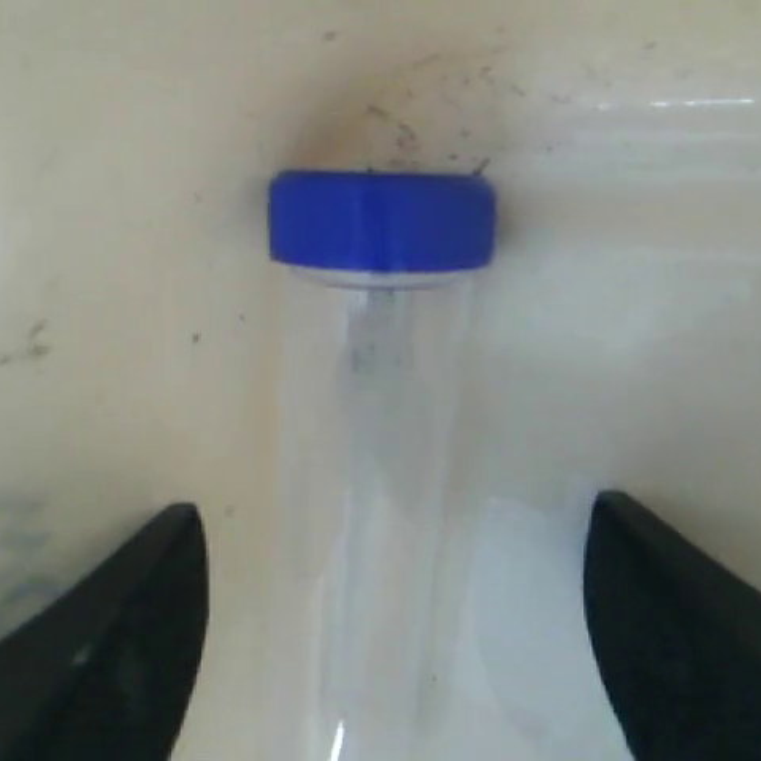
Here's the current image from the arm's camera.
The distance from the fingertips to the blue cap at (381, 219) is 5.3 centimeters.
